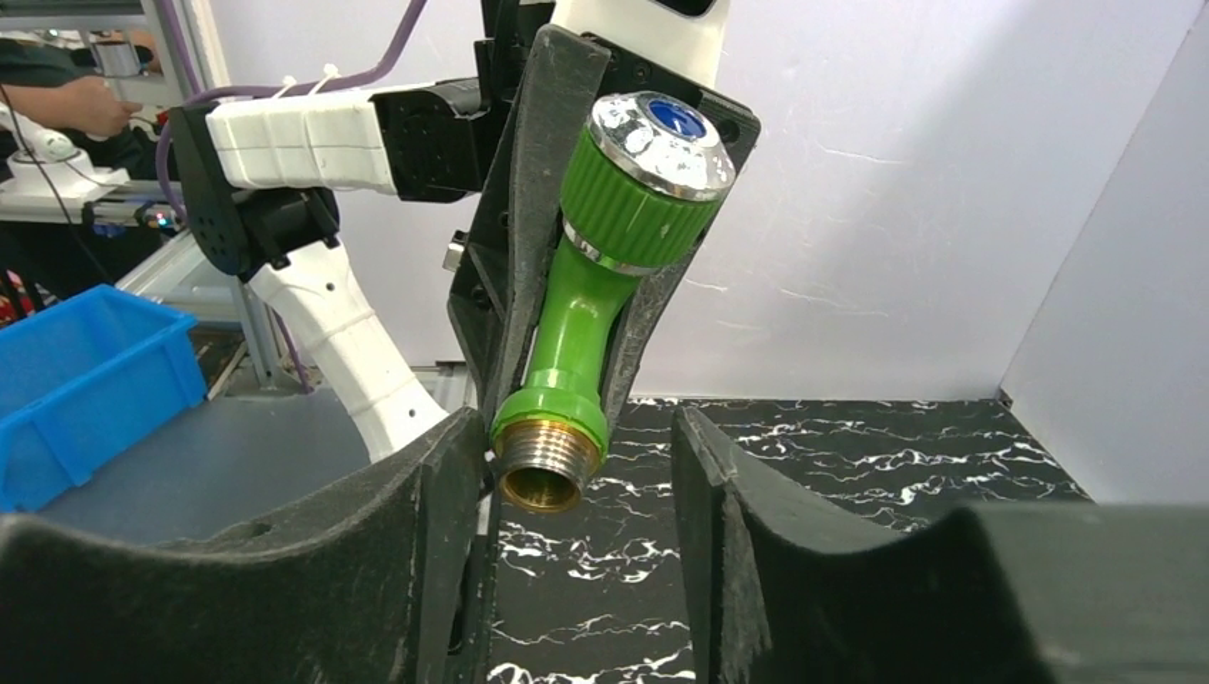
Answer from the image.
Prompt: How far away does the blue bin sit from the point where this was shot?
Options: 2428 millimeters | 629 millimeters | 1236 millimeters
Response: 629 millimeters

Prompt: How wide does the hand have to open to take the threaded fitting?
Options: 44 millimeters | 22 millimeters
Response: 22 millimeters

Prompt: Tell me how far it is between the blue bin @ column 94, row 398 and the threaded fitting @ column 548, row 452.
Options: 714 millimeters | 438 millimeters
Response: 714 millimeters

